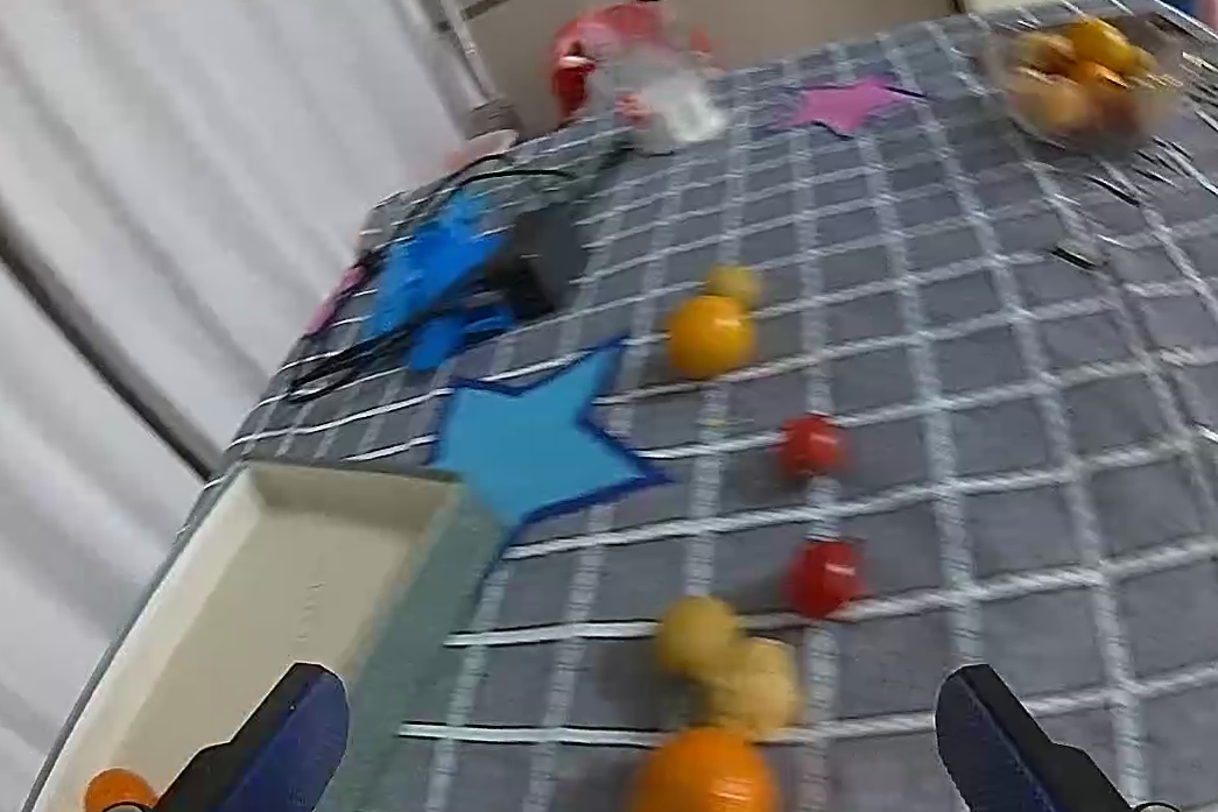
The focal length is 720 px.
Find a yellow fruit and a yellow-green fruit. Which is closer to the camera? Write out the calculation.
Yellow fruit: at (706, 332), depth: about 28.5 cm
Yellow-green fruit: at (701, 632), depth: about 19.9 cm
Depths: 19.9 < 28.5
Closer to the camera: yellow-green fruit
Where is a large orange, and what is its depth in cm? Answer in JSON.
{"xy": [701, 805], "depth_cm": 15.6}
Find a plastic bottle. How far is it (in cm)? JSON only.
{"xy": [648, 73], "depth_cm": 44.9}
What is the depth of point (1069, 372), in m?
0.222
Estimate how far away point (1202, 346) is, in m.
0.200
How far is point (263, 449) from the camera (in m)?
0.442
